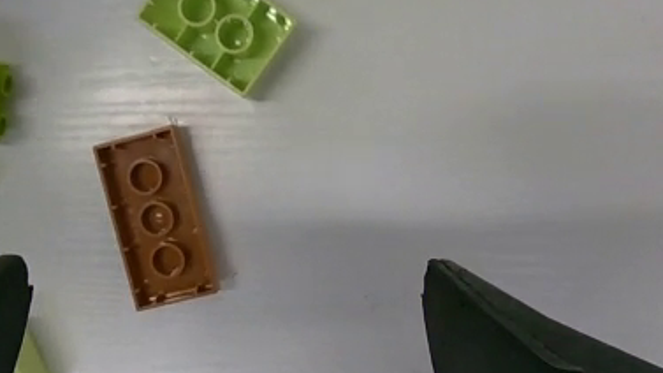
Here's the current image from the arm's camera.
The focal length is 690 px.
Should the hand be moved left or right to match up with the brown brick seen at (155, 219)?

left

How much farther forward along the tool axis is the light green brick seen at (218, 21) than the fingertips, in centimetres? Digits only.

11.3

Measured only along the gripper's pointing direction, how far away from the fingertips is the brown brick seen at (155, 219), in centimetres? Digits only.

7.6

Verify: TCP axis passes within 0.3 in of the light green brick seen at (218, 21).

No

